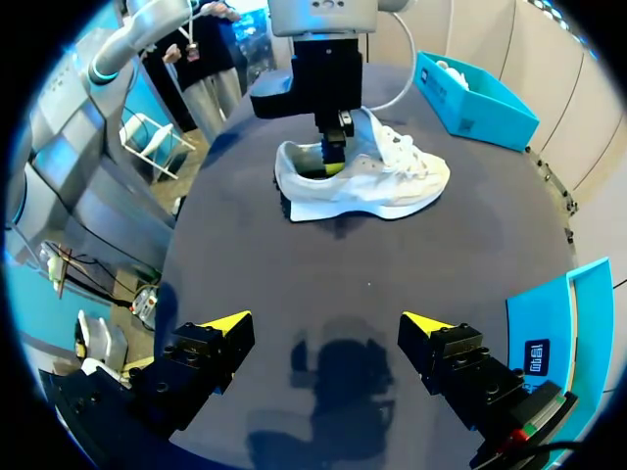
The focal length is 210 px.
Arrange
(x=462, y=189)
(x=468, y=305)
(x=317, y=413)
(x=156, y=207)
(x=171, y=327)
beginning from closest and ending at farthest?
(x=317, y=413), (x=468, y=305), (x=171, y=327), (x=462, y=189), (x=156, y=207)

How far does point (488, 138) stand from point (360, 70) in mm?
489

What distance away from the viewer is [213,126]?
106.2 centimetres

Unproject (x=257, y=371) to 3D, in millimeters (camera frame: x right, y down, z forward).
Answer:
(-102, 189, 242)

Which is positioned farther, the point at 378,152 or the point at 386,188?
the point at 386,188

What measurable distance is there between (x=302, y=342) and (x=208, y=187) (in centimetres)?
37.7

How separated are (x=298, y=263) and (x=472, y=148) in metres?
0.50

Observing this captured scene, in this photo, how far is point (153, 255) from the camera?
0.54m

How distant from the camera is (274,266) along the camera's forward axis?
0.31 metres

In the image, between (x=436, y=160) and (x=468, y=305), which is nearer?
(x=468, y=305)

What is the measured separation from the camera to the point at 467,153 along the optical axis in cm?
38.0

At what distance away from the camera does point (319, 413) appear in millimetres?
211

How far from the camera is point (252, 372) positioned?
0.24m

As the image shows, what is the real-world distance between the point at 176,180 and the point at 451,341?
7.394ft

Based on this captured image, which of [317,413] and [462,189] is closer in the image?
[317,413]

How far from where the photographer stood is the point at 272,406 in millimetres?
218

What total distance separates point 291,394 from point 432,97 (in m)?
0.77

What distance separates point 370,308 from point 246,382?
0.710 ft

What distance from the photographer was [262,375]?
24.0 cm

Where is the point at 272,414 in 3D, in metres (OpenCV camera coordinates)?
(-0.080, 0.252, 0.212)

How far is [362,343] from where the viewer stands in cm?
25.1

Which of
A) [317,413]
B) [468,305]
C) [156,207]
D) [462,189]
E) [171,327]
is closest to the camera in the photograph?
[317,413]

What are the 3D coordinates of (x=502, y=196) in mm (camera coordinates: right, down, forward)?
(382, -98, 324)
